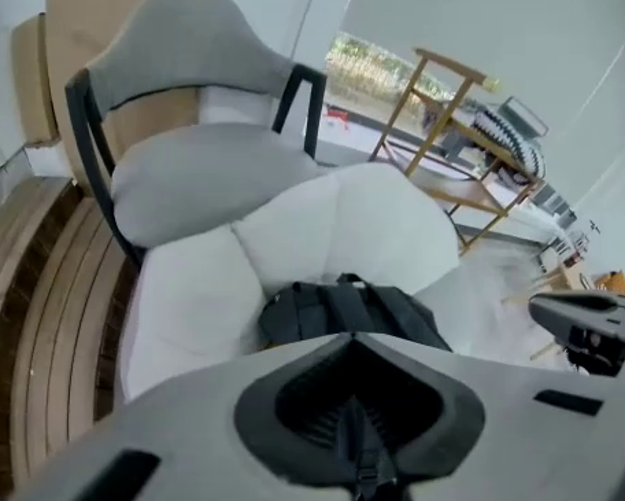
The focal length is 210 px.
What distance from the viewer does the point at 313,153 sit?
51.8 cm

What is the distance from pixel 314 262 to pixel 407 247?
263mm

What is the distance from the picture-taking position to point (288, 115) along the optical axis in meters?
0.536

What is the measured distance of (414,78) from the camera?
1.575ft

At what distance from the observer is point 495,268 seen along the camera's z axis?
116.8 centimetres

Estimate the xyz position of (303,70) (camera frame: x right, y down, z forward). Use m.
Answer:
(-0.039, -0.437, 0.407)

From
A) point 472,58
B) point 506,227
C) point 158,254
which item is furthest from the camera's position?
point 506,227

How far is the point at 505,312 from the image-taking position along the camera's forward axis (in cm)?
94.6

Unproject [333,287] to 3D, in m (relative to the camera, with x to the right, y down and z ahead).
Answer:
(0.039, 0.071, 0.392)

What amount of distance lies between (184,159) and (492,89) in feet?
2.089

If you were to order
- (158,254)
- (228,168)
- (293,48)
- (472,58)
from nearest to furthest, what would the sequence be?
(158,254), (228,168), (293,48), (472,58)

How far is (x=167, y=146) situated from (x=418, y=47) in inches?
37.06

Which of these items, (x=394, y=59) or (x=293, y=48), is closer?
(x=293, y=48)

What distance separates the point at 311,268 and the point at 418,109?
3.293ft

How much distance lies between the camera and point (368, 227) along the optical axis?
49.2 centimetres

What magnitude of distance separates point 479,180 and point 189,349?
1.284 meters

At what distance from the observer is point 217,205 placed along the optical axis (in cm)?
33.2

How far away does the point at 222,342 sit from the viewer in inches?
12.70

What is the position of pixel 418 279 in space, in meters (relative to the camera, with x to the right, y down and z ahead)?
(0.313, 0.091, 0.562)

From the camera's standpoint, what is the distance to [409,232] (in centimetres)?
51.4

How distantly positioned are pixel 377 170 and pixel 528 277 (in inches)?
76.09

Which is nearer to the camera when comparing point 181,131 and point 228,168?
point 228,168

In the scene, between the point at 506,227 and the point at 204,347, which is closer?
the point at 204,347
